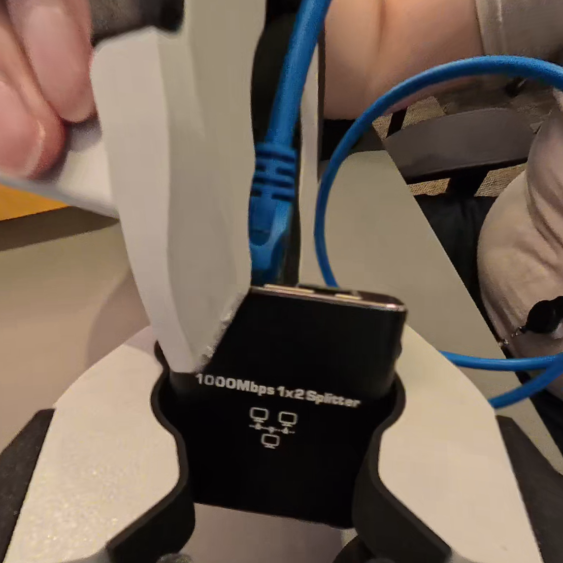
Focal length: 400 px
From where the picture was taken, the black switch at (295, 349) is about 86 millimeters away.
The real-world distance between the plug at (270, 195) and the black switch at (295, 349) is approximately 34 millimeters.
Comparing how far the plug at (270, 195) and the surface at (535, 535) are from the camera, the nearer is the surface at (535, 535).
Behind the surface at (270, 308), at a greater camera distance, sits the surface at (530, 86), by 1564 millimeters.
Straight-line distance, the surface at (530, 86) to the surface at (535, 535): 1973 millimeters.
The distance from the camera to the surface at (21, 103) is 76 millimeters.
